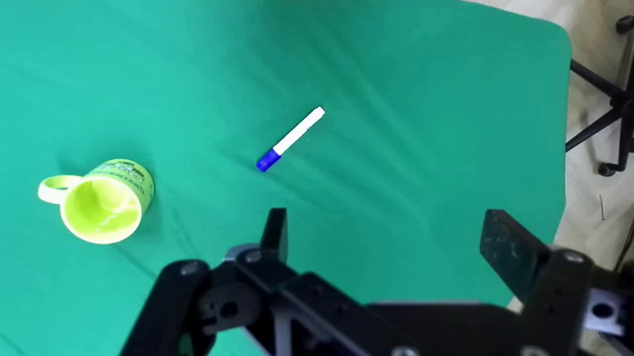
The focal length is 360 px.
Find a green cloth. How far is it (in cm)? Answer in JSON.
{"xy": [170, 84], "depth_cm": 49.9}
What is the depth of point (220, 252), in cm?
58.6
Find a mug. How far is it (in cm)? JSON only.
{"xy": [104, 198], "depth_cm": 51.1}
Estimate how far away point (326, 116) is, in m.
0.563
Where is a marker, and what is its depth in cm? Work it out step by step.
Location: (267, 161)
Opposite edges: (259, 169), (321, 108)
Size in pixels = sqrt((321 - 259)**2 + (169 - 108)**2) = 87 px
Physical size ~ 13.2 cm
Depth = focal length * physical size / size in pixels = 360 * 13.2 / 87 = 54.6 cm
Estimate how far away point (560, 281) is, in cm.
9.7
